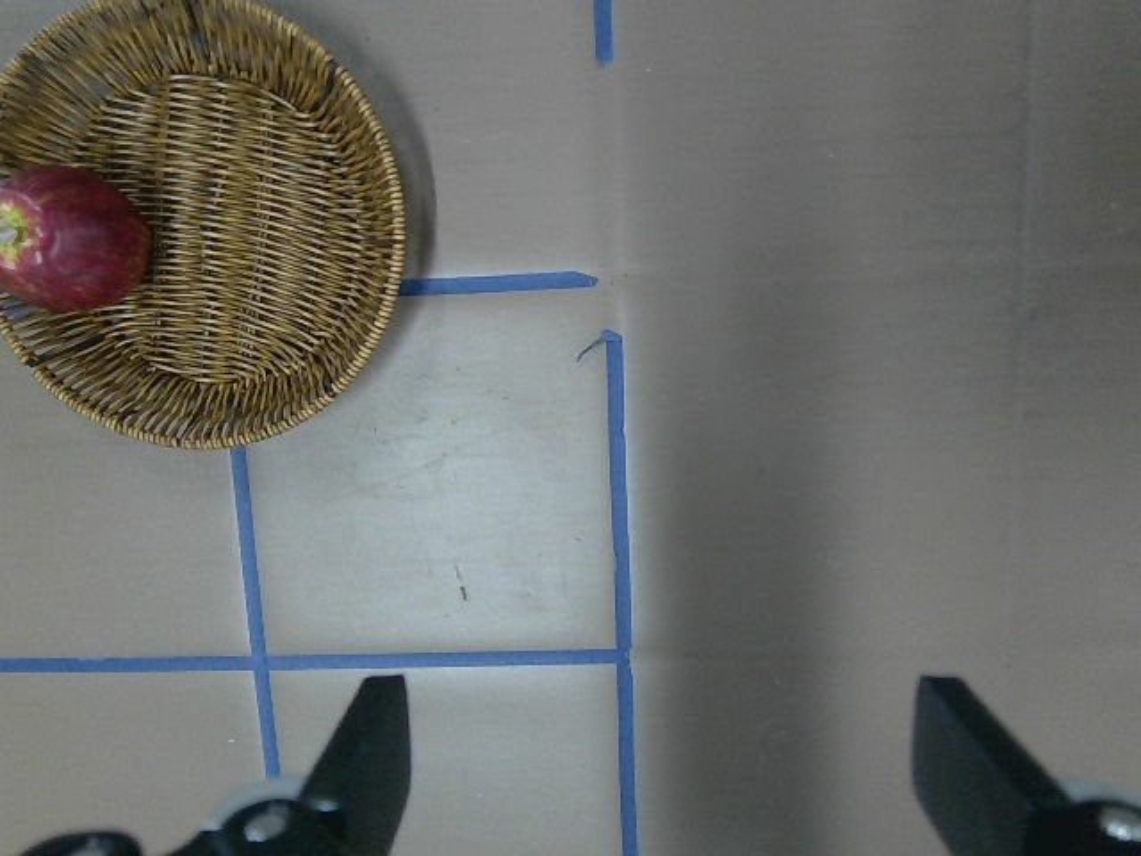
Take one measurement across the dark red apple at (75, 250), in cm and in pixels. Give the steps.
True span: about 7.6 cm
Edges: (75, 168), (75, 309)
Apparent span = 309 - 168 = 141 px
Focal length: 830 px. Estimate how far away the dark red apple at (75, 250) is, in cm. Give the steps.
Distance = focal length * true span / apparent span = 830 * 7.6 / 141 = 44.7 cm
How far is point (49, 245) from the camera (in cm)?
43.0
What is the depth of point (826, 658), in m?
0.522
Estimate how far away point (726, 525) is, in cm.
51.0
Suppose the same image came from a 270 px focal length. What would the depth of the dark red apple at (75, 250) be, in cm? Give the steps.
Distance = focal length * true span / apparent span = 270 * 7.6 / 141 = 14.6 cm
